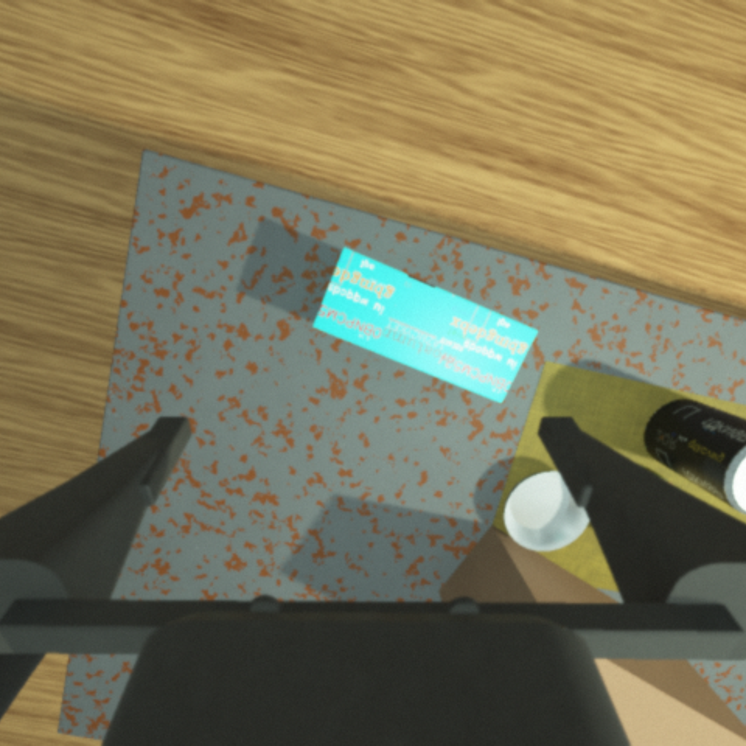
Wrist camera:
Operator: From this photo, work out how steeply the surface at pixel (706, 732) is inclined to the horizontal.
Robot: 0 deg
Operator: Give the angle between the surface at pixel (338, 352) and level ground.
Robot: 0 deg
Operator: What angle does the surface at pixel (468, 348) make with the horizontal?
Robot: 0 deg
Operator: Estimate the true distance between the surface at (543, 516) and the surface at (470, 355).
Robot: 22.8 centimeters
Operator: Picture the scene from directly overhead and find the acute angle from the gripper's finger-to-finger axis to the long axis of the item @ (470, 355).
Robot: 23 deg
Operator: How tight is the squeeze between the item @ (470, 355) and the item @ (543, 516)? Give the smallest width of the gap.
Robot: 10.4 centimeters
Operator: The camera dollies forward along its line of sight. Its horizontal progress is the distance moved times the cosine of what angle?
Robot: 76 deg
